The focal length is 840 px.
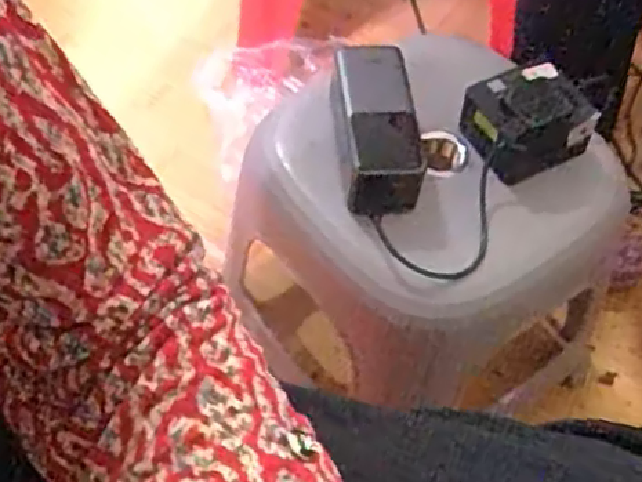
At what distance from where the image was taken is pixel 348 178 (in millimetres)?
624

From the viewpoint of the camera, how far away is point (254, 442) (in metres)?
0.281

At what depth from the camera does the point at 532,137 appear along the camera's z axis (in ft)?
2.077

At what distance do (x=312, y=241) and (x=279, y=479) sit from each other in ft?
1.206

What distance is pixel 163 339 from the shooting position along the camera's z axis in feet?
0.991

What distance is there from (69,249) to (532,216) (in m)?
0.441

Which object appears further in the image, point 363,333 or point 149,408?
point 363,333

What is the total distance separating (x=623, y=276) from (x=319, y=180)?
18.51 inches

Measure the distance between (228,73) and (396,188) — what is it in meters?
0.562

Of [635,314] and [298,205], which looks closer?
[298,205]

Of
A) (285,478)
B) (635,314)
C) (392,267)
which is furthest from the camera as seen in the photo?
(635,314)

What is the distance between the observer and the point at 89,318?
294 millimetres

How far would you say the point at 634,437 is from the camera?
1.079ft

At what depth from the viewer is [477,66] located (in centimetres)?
69.4

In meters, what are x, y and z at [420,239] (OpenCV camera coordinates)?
(0.072, -0.001, 0.608)

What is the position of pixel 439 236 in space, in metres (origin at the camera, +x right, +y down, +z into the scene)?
(0.085, -0.003, 0.606)

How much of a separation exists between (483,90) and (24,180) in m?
0.453

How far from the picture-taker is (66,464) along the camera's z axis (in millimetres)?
317

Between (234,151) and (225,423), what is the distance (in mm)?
810

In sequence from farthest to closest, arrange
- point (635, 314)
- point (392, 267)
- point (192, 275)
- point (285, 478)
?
1. point (635, 314)
2. point (392, 267)
3. point (192, 275)
4. point (285, 478)

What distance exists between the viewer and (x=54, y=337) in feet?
0.986

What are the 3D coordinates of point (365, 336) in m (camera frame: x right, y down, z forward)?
(0.032, 0.070, 0.618)

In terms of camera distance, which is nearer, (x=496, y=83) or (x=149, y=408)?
(x=149, y=408)
